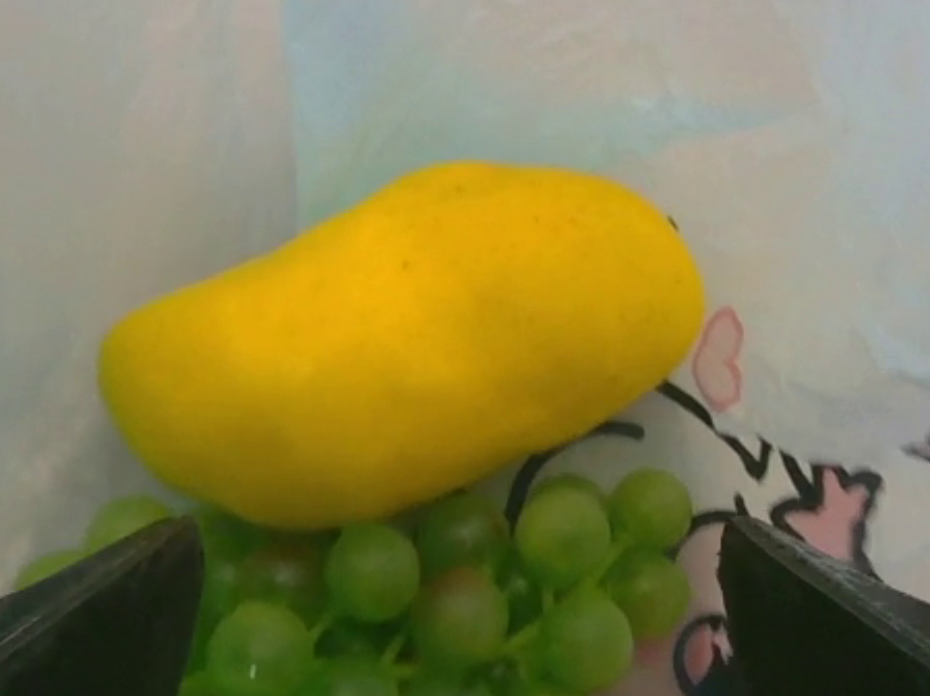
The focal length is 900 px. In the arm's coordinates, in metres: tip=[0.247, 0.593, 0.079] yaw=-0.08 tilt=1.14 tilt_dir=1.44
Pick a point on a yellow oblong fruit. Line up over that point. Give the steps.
Yellow oblong fruit: pixel (458, 324)
Spot straight below the gripper: (445, 569)
Error right in the picture: about 0.000 m
Error up in the picture: about 0.040 m
Picture right, in the arm's axes = (cos(yaw), sin(yaw)) = (cos(-0.08), sin(-0.08)) = (0.997, -0.080)
Picture up, in the arm's axes = (-sin(yaw), cos(yaw)) = (0.080, 0.997)
Move = error right * picture right + error up * picture up = 0.000 * (0.997, -0.080) + 0.040 * (0.080, 0.997) = (0.003, 0.040) m
Target = tip + move = (0.247, 0.593) + (0.003, 0.040) = (0.250, 0.633) m
Distance to move = sqrt(0.003^2 + 0.040^2) = 0.040 m
Lined up already (within 0.02 m)? 0.040 >= 0.02, so no
